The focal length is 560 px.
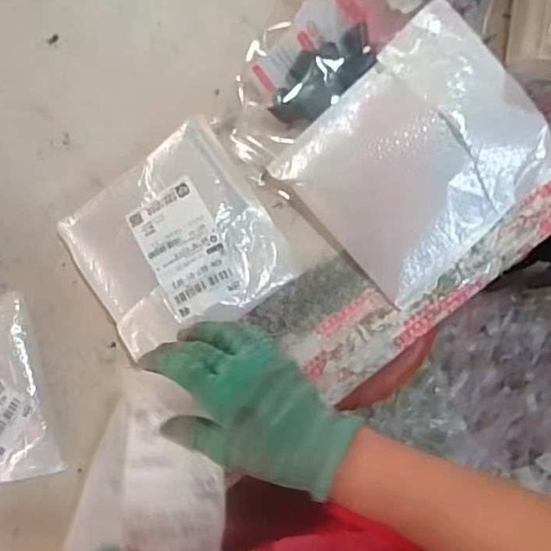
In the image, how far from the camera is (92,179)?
59.4cm

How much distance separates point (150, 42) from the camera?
0.60 m

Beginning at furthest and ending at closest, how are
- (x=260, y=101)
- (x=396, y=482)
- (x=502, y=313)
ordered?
(x=502, y=313), (x=260, y=101), (x=396, y=482)

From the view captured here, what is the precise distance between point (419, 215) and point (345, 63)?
163 millimetres

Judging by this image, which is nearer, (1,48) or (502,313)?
(1,48)

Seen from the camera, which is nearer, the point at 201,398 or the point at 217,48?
the point at 201,398

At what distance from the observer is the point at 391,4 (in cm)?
59.2

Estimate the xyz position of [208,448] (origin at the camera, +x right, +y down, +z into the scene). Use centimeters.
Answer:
(-4.9, 12.7, 38.7)

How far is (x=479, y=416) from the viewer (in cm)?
140.9

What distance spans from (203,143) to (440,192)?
228 millimetres

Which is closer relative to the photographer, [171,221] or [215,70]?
[171,221]

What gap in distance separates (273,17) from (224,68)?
0.230 feet

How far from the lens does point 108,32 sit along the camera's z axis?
0.60 metres

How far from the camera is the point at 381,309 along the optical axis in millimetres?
582

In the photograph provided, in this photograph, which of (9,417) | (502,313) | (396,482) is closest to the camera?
(396,482)

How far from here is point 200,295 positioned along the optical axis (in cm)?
53.5

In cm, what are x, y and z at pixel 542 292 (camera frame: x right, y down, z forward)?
(60.4, 5.7, 143.8)

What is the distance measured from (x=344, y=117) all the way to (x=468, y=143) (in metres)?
0.11

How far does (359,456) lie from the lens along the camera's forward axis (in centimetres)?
36.5

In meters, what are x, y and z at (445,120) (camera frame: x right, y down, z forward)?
(0.140, -0.129, 0.544)

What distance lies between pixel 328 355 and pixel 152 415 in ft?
0.68

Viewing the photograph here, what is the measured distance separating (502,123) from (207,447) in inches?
15.17

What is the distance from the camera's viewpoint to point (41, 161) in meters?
0.58
